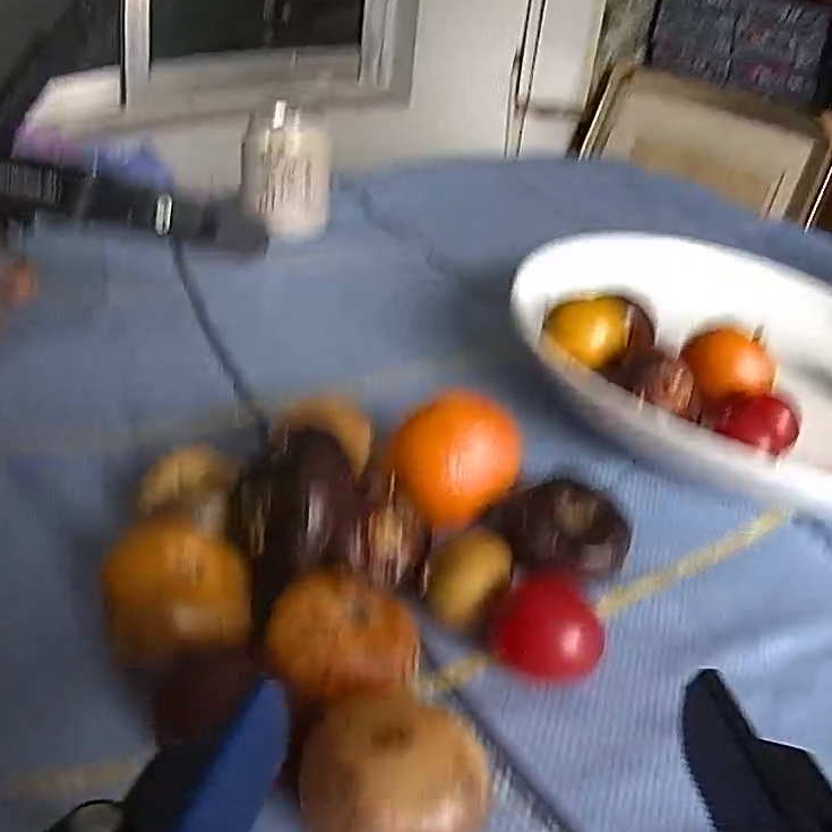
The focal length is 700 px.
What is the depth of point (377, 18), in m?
1.27
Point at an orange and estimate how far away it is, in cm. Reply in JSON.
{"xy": [453, 453], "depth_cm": 22.4}
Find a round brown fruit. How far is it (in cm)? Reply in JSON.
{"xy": [396, 786], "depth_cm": 13.7}
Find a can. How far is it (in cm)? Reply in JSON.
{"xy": [283, 146], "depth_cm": 41.7}
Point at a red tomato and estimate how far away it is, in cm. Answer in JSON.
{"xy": [547, 627], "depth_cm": 19.0}
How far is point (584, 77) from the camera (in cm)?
153.2
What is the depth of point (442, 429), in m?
0.23
